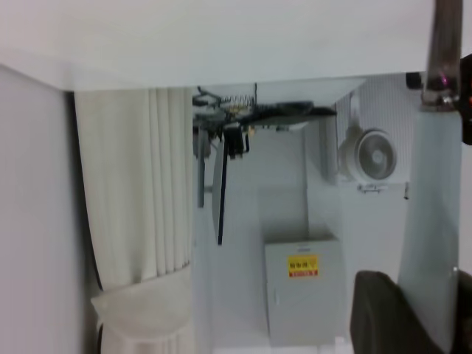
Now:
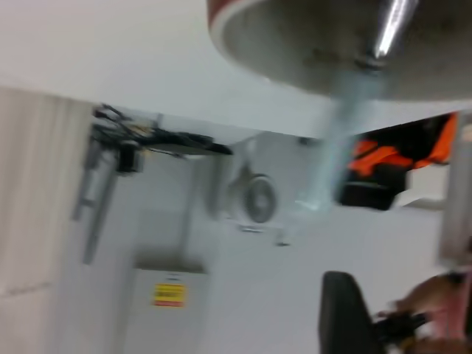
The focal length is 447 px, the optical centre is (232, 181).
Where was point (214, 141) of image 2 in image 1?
[313, 105]
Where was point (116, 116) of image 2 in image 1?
[214, 100]
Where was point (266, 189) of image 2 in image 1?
[381, 144]
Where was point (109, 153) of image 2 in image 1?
[216, 139]
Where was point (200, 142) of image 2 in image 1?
[300, 109]
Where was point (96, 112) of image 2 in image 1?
[196, 101]
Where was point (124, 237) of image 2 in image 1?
[247, 218]
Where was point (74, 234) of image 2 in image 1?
[201, 222]
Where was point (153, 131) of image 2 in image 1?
[251, 108]
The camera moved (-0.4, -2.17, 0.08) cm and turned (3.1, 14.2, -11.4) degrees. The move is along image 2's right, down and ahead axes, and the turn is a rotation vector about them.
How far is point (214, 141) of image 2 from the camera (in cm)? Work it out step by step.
Match in image 1: (313, 105)
Lens distortion: small
With the camera's turn undone = (313, 105) rotated by (-3.1, -14.2, 11.4) degrees = (213, 137)
Shift in y = 137 - 141 = -4 px, too small to triangulate
Estimated depth ≈ 178.8 cm
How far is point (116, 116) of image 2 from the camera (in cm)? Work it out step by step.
Match in image 1: (214, 100)
Lens distortion: small
With the camera's turn undone = (214, 100) rotated by (-3.1, -14.2, 11.4) degrees = (116, 109)
Shift in y = 109 - 116 = -7 px, too small to triangulate
Estimated depth ≈ 140.4 cm
